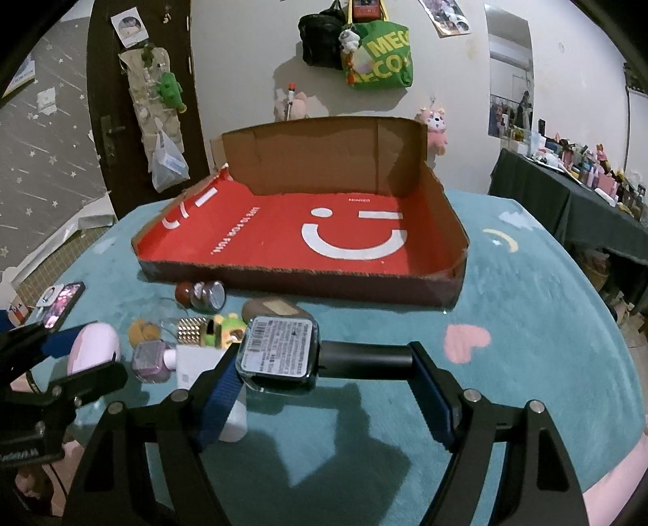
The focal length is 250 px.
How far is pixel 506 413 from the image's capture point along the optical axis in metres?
0.060

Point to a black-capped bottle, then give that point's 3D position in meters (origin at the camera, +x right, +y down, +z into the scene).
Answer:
(292,354), at (-0.014, 0.031, 0.100)

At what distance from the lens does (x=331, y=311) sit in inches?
8.59

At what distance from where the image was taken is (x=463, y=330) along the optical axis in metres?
0.188

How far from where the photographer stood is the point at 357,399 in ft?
0.505

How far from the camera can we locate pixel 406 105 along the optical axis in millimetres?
1006

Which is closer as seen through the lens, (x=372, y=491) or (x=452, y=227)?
(x=372, y=491)

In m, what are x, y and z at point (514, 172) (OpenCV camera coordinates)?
(0.945, -0.542, 0.883)

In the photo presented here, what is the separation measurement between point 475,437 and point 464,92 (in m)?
1.473

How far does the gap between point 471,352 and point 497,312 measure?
0.062 m

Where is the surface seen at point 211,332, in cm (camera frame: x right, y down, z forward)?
(-8.4, 3.8, 16.9)

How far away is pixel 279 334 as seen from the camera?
0.107 meters

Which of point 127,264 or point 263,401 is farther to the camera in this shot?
point 127,264

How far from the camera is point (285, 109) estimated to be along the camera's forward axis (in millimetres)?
1077

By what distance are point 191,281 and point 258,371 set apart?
0.648 ft

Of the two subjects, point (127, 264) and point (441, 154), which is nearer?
point (127, 264)

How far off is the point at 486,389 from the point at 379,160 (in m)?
0.355

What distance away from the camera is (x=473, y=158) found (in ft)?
3.559
